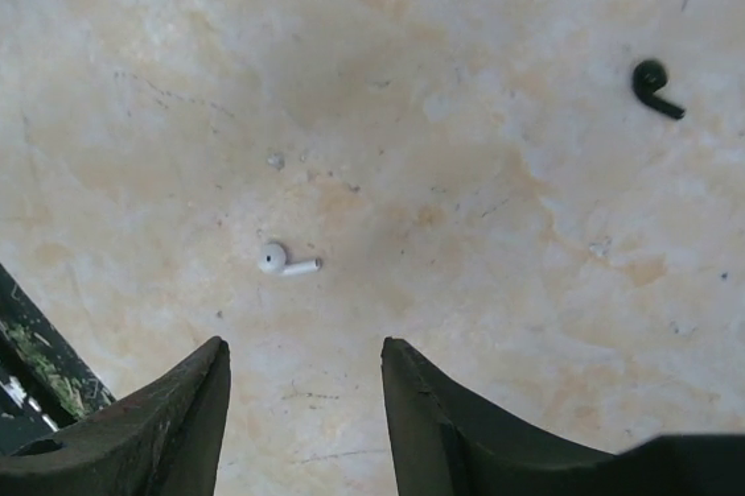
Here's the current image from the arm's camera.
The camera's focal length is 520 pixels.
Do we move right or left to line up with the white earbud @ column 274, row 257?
left
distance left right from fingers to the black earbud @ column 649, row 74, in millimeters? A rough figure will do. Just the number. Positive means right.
156
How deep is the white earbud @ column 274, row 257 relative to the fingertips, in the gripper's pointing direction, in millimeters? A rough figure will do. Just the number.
105
